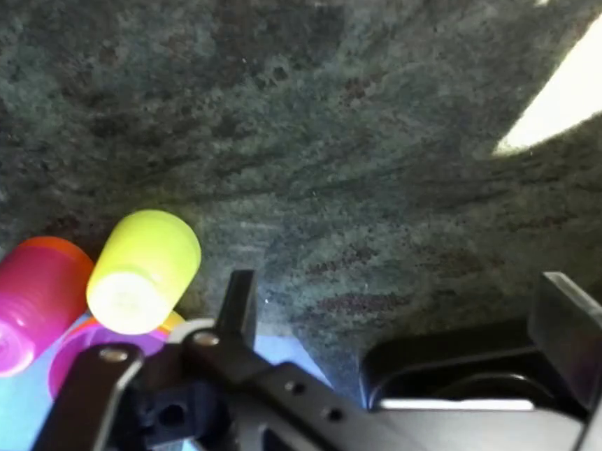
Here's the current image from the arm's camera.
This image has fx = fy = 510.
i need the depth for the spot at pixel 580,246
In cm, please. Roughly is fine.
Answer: roughly 44 cm
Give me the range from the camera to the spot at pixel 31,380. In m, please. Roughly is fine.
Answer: roughly 0.48 m
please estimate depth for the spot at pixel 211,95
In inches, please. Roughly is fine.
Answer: roughly 15 in
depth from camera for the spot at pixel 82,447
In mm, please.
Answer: roughly 82 mm
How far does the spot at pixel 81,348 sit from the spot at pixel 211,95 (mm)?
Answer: roughly 237 mm
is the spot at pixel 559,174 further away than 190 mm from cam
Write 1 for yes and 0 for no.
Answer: 1
